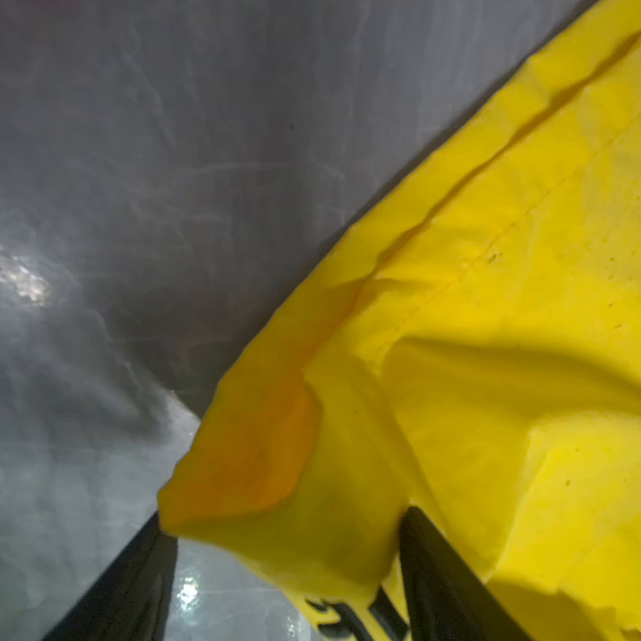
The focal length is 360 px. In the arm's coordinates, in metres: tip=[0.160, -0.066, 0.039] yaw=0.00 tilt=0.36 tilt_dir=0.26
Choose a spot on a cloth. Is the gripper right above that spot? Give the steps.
Cloth: pixel (541, 361)
Going straight down, the gripper lands at: (253, 443)
Error right in the picture ≈ 0.123 m
Error up in the picture ≈ 0.013 m
Picture right, in the arm's axes = (cos(yaw), sin(yaw)) = (cos(0.00), sin(0.00)) = (1.000, 0.000)
Picture up, in the arm's axes = (-sin(yaw), cos(yaw)) = (0.000, 1.000)
Move = error right × picture right + error up × picture up = 0.123 × (1.000, 0.000) + 0.013 × (0.000, 1.000) = (0.123, 0.013) m
Goal = tip + move = (0.160, -0.066) + (0.123, 0.013) = (0.283, -0.053) m
Length of the move = √(0.123² + 0.013²) = 0.124 m
Lined up (within 0.02 m)? 0.124 ≥ 0.02, so no
